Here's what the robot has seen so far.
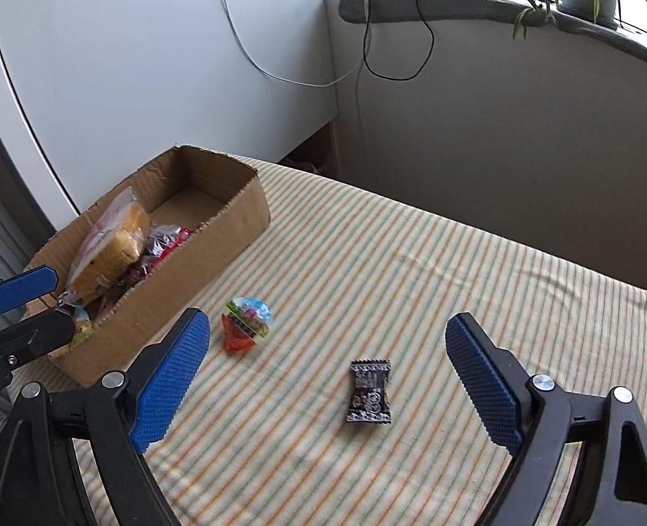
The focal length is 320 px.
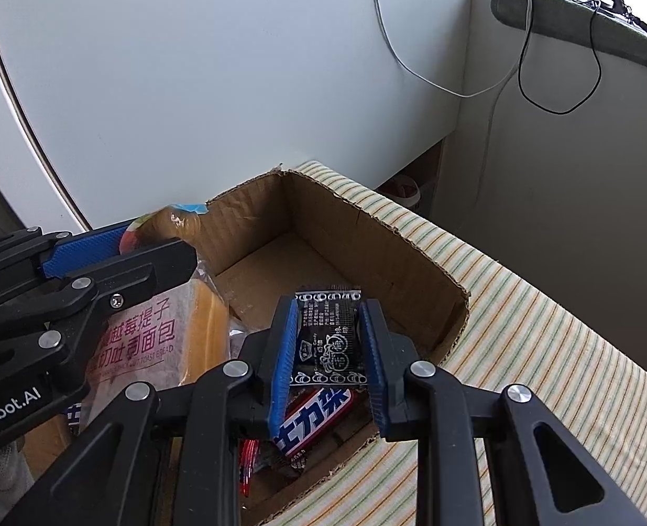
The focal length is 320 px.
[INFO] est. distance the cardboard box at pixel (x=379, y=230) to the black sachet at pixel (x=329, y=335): 86 millimeters.
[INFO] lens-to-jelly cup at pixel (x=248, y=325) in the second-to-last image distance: 239 millimeters.
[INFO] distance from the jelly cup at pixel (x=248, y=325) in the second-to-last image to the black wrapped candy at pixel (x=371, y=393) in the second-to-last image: 104 millimeters.
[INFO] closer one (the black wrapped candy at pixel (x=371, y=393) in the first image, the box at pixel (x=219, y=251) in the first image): The black wrapped candy.
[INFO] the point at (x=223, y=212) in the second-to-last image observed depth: 258 millimeters.
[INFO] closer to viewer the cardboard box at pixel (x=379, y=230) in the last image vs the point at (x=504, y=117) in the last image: The cardboard box at pixel (x=379, y=230) in the last image.
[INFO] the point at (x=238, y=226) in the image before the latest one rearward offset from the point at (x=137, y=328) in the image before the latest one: 55 millimeters.
